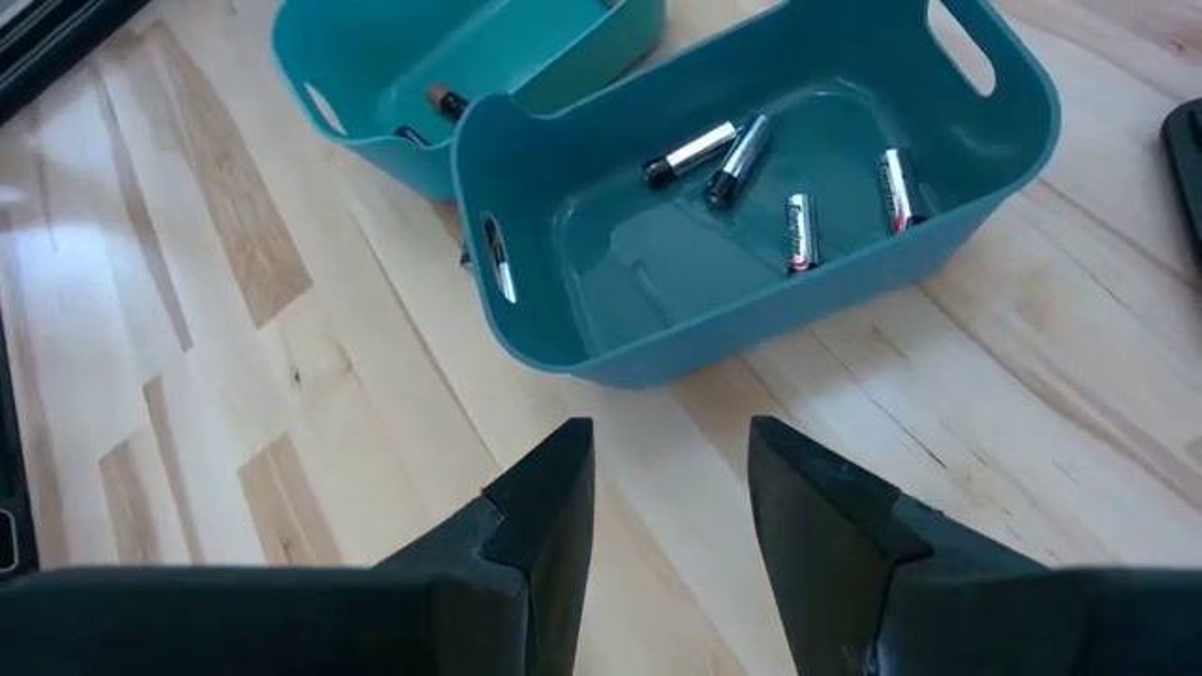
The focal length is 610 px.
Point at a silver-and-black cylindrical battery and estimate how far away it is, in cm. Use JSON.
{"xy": [724, 186], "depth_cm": 29.1}
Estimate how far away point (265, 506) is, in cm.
32.7
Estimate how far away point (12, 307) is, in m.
0.46
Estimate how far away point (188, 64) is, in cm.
49.8
